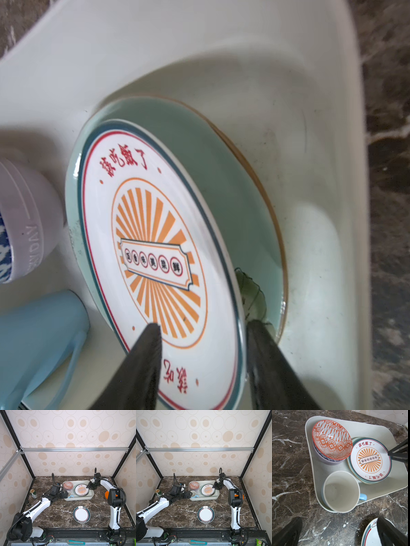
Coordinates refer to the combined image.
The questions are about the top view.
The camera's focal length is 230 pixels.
Input: How far am I from the lavender bowl located at [28, 213], measured at the fingertips in cm? A rough figure will do. Digits only.
Output: 19
